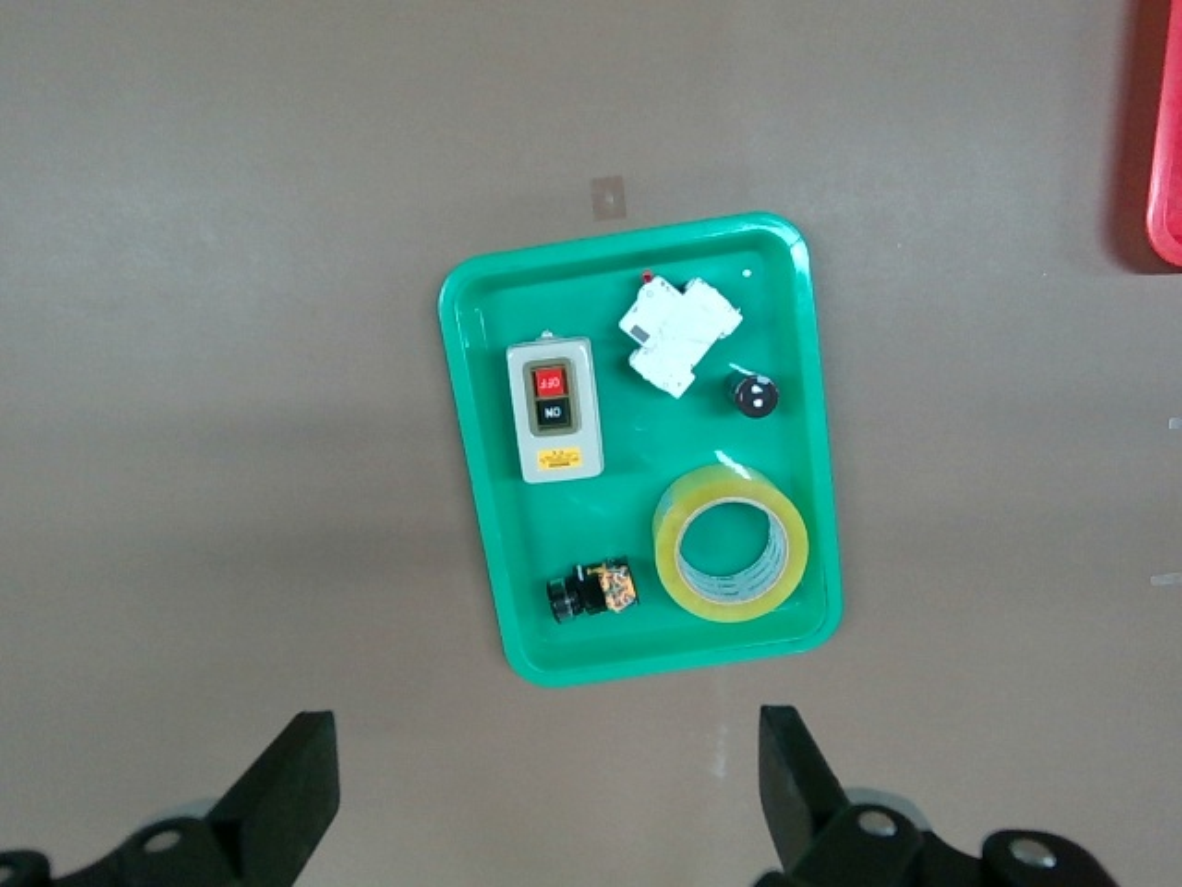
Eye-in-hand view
Q: The green tray at pixel (x=573, y=287) or the tape at pixel (x=745, y=595): which is more compact in the real world?
A: The tape.
Q: On screen, must the green tray at pixel (x=573, y=287) move down or up to reach the tape at pixel (x=745, y=595)?
A: Down.
